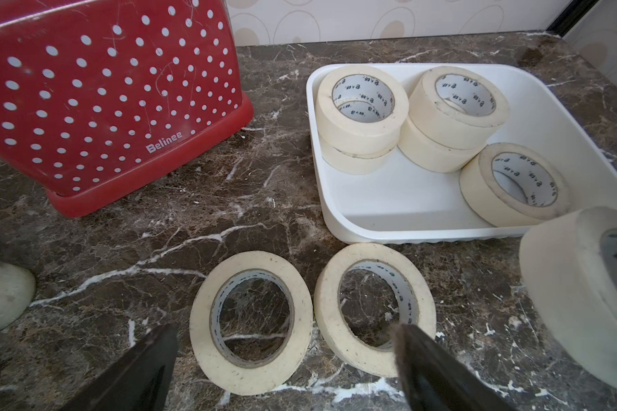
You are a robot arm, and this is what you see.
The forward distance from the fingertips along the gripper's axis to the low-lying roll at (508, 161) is 26 centimetres.
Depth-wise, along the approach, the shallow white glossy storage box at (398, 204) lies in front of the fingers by 22 centimetres.
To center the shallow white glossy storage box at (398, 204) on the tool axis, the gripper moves 16 centimetres right and 5 centimetres down.
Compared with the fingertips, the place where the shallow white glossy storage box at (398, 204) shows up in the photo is higher.
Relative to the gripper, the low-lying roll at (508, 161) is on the right.
